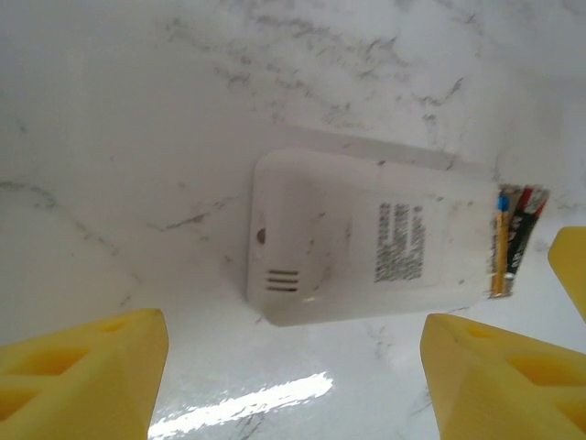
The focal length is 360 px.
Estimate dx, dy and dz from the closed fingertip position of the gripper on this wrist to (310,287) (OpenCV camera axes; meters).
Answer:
(0.005, -0.009, 0.012)

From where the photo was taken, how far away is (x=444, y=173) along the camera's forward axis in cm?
13.1

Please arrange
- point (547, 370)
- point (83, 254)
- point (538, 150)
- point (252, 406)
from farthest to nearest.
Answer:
point (538, 150) → point (252, 406) → point (83, 254) → point (547, 370)

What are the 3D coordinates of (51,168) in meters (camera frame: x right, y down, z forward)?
(-0.060, -0.013, 0.089)

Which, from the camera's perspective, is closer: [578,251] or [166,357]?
[166,357]

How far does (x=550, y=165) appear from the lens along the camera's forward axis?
7.41 inches

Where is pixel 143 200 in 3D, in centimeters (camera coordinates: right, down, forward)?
(-4.1, -0.5, 10.0)

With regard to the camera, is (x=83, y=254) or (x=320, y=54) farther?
(x=320, y=54)

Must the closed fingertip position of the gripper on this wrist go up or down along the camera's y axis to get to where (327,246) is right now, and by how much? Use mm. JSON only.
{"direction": "up", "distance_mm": 21}

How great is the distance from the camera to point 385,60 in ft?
0.442

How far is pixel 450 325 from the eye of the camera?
0.081 metres

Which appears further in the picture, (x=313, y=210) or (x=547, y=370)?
(x=313, y=210)

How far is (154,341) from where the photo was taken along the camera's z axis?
8.7 centimetres

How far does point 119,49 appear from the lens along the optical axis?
95mm

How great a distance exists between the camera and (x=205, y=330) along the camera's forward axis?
0.360ft

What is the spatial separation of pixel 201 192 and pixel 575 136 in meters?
0.209

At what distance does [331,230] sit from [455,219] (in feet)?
0.175

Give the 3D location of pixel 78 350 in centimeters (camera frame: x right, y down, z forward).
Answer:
(-4.2, 2.6, 7.0)

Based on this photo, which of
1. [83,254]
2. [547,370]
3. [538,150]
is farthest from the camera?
[538,150]

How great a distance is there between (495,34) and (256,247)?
0.149 meters

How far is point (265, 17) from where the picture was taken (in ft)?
0.369

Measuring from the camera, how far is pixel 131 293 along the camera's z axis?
3.92 inches

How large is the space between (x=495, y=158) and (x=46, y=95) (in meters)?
0.176

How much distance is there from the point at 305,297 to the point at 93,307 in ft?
0.191

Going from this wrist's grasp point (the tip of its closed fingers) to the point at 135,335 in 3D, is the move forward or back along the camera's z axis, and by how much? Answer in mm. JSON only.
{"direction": "back", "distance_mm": 17}

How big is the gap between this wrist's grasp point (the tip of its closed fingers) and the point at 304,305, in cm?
1.3

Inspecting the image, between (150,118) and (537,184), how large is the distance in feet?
0.612
